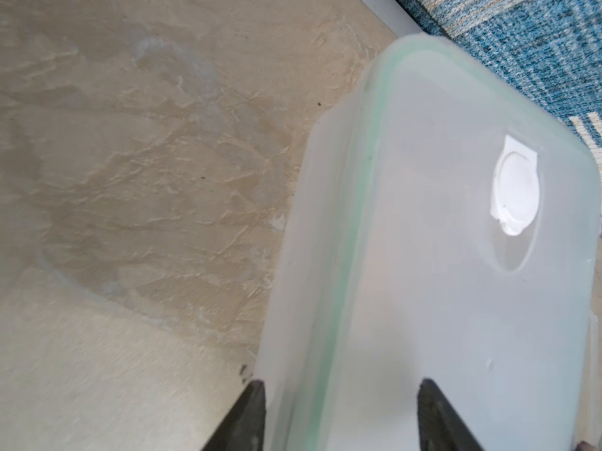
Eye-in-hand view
Question: How much distance separates the camera from the translucent rectangular plastic tub @ (433, 279)?
Answer: Along the camera's viewing axis, the translucent rectangular plastic tub @ (433, 279) is 116 millimeters out.

Question: What is the two-direction offset between the gripper axis and the translucent rectangular plastic tub @ (433, 279)?
Answer: The gripper is lined up with the translucent rectangular plastic tub @ (433, 279) once it moves 33 millimeters to the right and 16 millimeters up.

